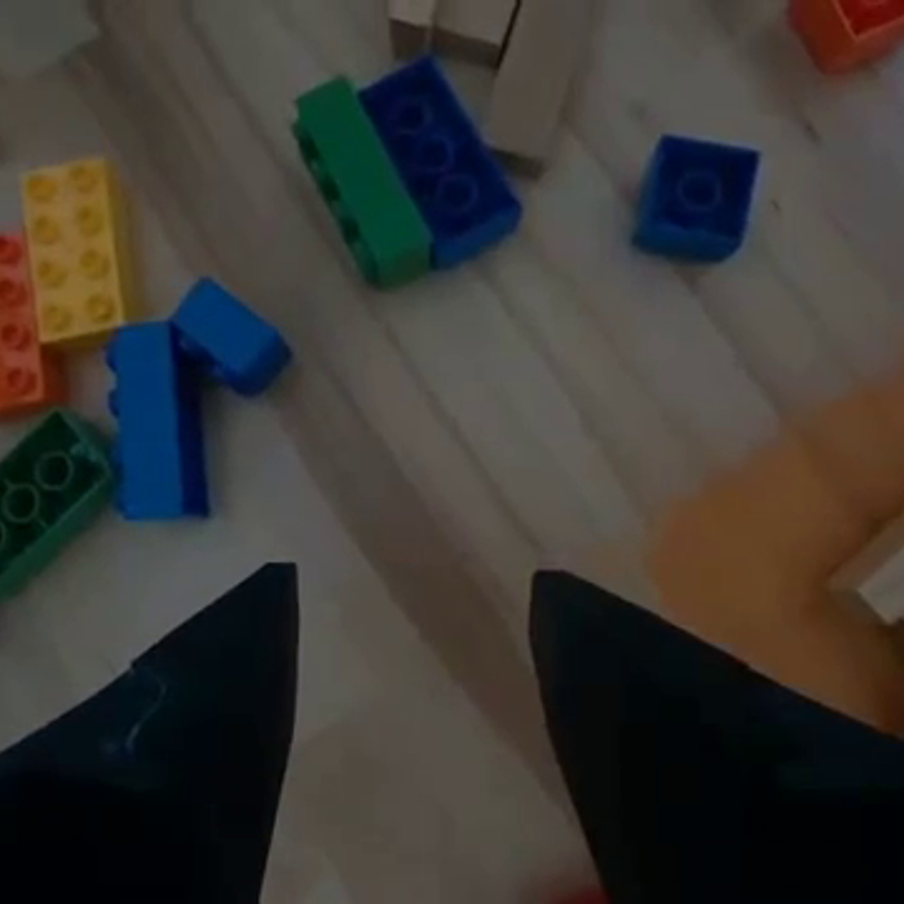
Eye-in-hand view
| true length of the green block at column 342, row 146 | 6.9 centimetres. |
| estimated width of the small blue block at column 699, row 187 | 3.5 centimetres. |
| 3D dist the green block at column 342, row 146 to the small blue block at column 699, row 187 | 11.7 centimetres. |
| the green block at column 342, row 146 grip opening | 2.4 centimetres. |
| camera-to-small blue block at column 699, row 187 distance | 26.4 centimetres. |
| viewer distance to the green block at column 342, row 146 | 26.6 centimetres. |
